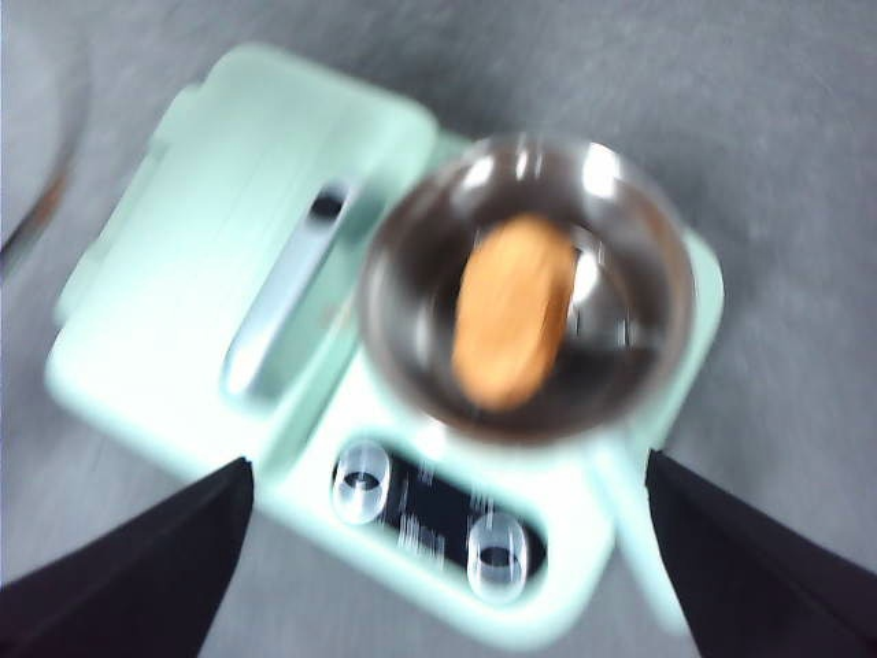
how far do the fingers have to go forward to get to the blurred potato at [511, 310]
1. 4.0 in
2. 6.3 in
2

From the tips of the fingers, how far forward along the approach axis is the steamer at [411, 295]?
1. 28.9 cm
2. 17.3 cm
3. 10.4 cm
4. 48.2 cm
2

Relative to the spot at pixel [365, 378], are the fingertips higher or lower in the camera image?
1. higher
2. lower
2

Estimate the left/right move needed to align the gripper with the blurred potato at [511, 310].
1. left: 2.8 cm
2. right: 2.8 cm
2

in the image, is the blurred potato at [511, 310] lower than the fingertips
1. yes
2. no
2

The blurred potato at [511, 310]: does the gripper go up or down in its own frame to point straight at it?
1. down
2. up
1

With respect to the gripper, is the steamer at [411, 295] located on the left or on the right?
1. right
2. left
2

